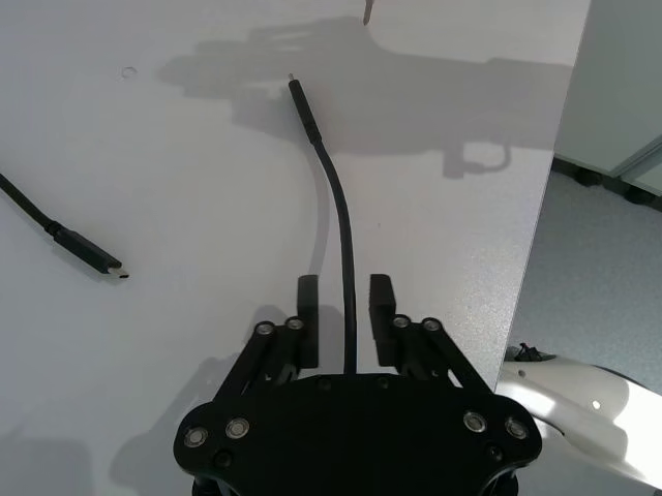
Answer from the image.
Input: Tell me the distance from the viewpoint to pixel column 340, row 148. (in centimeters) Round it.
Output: Approximately 25 centimeters.
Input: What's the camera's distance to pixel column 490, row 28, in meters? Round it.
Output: I'd estimate 0.30 meters.
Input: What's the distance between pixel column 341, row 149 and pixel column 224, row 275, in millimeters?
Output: Straight line: 102 millimeters.
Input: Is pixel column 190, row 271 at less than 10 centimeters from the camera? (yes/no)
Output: no
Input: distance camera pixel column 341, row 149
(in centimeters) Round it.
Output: Approximately 25 centimeters.
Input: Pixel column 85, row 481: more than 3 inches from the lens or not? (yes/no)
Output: yes
